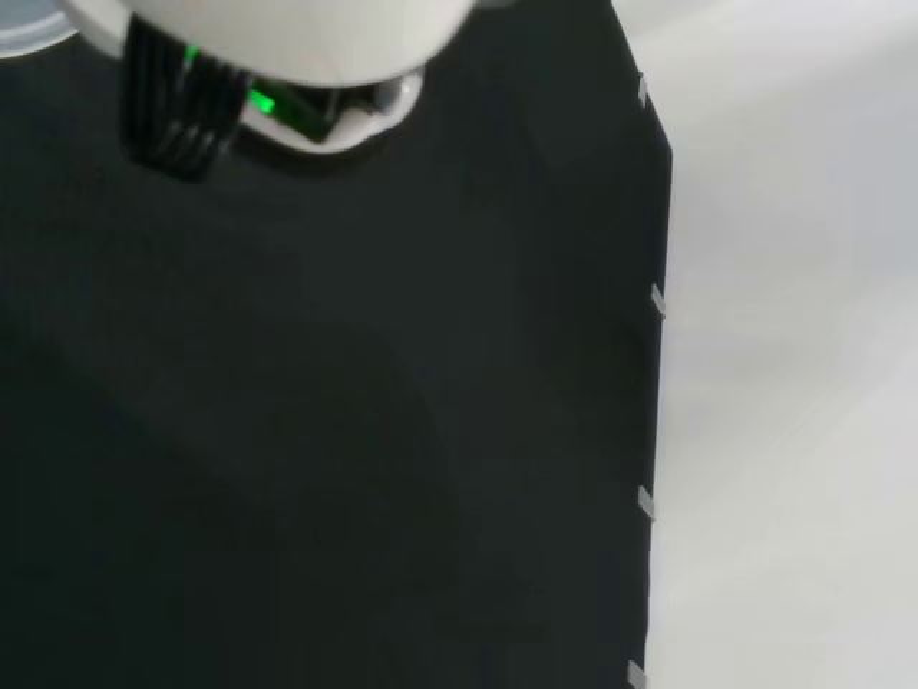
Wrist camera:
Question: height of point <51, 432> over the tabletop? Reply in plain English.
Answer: Its height is 0.000 meters.

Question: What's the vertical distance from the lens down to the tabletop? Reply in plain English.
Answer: The camera is at 0.288 meters.

